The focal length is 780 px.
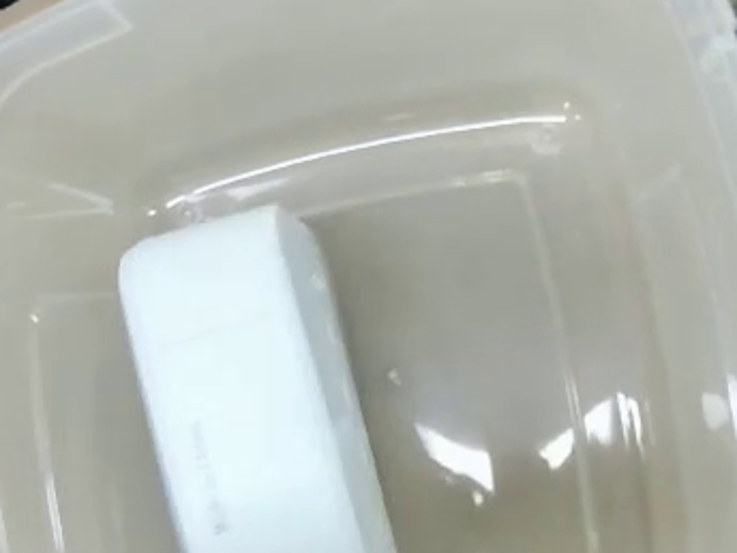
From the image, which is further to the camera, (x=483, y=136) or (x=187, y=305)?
(x=483, y=136)

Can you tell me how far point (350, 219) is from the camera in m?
0.272

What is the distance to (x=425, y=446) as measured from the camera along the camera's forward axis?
0.257 metres

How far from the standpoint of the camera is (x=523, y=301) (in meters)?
0.256

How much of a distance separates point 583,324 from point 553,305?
0.012 metres

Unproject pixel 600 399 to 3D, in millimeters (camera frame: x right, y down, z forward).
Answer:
(77, 39, 247)

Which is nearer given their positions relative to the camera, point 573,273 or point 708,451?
point 708,451

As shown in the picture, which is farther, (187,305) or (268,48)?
(268,48)

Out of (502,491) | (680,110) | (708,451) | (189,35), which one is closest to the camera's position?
(680,110)

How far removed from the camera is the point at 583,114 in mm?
254

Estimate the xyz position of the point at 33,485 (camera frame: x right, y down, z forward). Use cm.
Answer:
(-9.6, 5.8, 20.2)

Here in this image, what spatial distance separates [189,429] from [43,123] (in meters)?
0.102

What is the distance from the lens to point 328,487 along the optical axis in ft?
0.620

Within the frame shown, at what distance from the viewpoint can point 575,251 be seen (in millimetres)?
253

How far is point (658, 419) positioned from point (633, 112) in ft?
0.324

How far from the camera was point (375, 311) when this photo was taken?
267mm

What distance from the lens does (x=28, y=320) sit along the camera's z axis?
215mm

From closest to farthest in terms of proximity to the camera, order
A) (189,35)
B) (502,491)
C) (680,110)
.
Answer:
(680,110), (189,35), (502,491)

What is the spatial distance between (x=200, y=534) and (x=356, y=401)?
0.239ft

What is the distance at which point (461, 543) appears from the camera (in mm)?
251

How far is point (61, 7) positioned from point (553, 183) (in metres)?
0.164

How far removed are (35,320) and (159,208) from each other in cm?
7.9

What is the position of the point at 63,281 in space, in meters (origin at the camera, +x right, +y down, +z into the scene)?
(-0.098, 0.000, 0.236)
